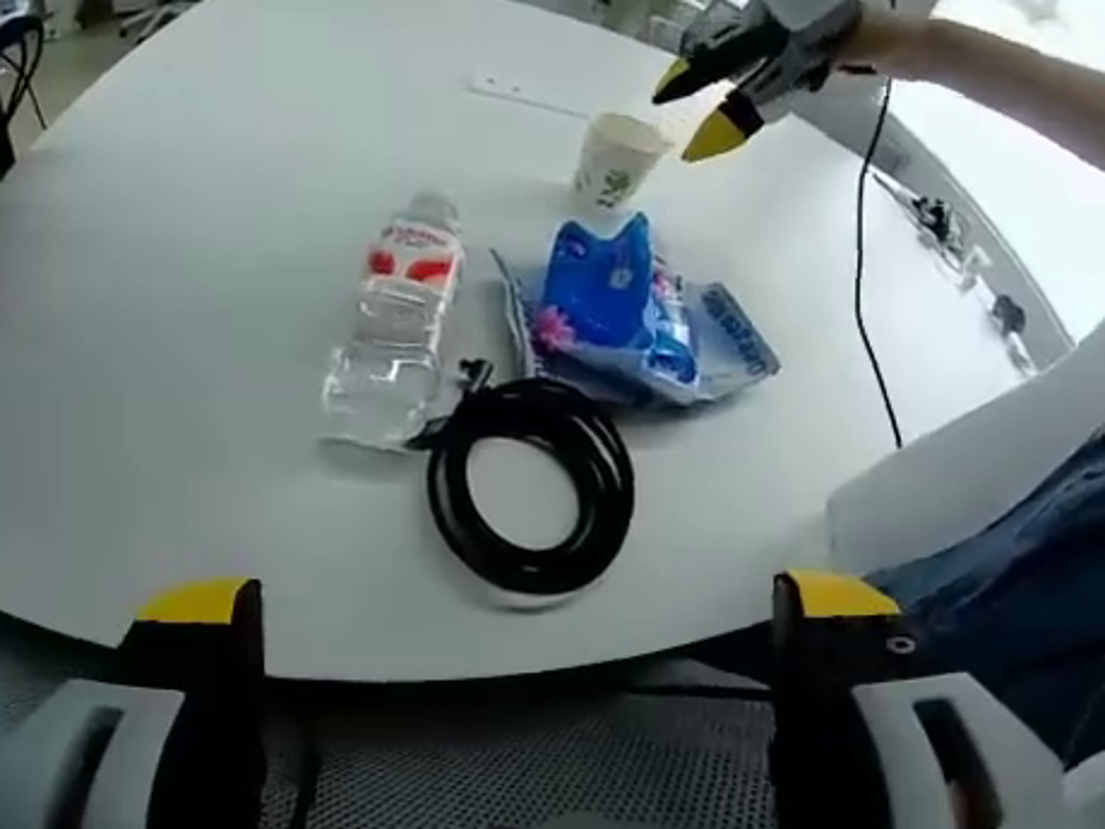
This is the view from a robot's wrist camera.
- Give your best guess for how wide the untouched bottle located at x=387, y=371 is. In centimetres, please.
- roughly 4.5 cm
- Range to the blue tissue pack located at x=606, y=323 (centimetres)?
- Roughly 31.2 cm.
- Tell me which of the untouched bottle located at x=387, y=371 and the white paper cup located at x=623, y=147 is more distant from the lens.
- The white paper cup is the more distant one.
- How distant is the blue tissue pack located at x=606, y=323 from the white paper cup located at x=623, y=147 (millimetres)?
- I'd say 164 mm.
